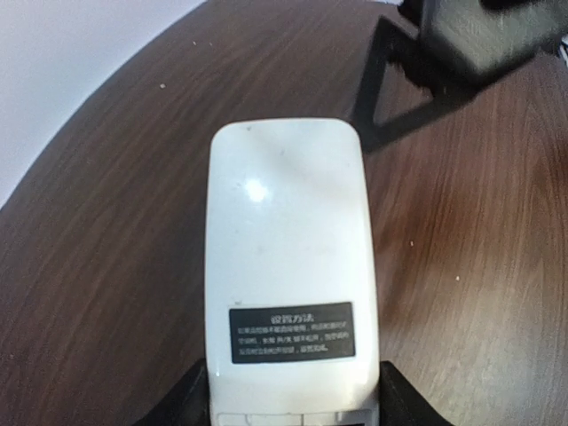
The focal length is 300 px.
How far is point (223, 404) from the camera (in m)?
0.076
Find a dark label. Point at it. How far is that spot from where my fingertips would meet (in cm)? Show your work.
Where the fingertips would meet: pixel (294, 377), depth ≈ 9.3 cm
Dark label: pixel (316, 332), depth ≈ 8.2 cm
Ahead = object depth - fingertip depth = 8.2 - 9.3 = -1.1 cm
Right of the fingertips ≈ 0.6 cm
Down from the fingertips ≈ -2.1 cm
Distance = √(ahead² + right² + down²) = √((-1.1)² + 0.6² + (-2.1)²) = 2.4 cm
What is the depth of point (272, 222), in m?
0.092
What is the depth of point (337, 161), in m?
0.098
